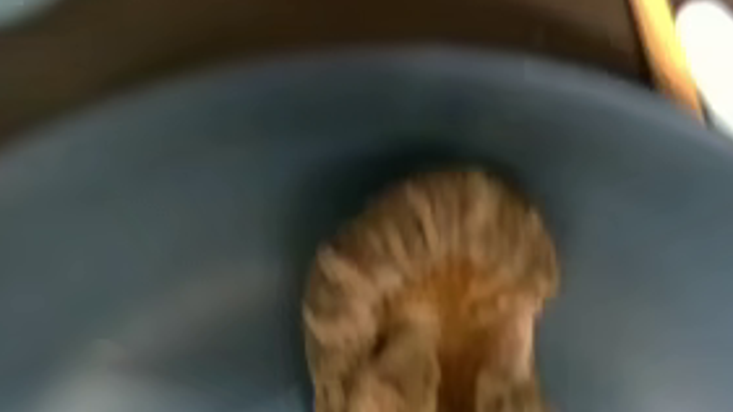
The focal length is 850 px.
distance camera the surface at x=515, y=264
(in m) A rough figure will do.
0.13 m.
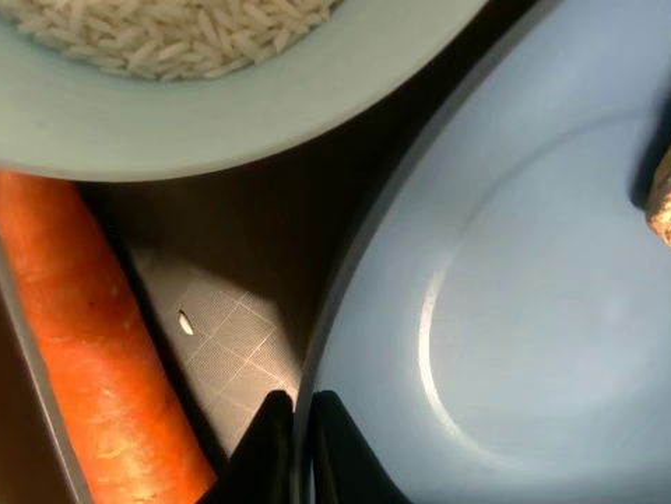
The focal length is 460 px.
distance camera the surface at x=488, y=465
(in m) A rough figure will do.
0.15 m.
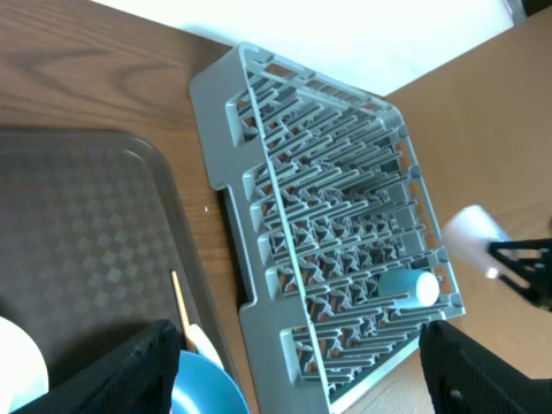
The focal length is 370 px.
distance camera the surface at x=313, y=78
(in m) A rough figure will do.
0.59 m.
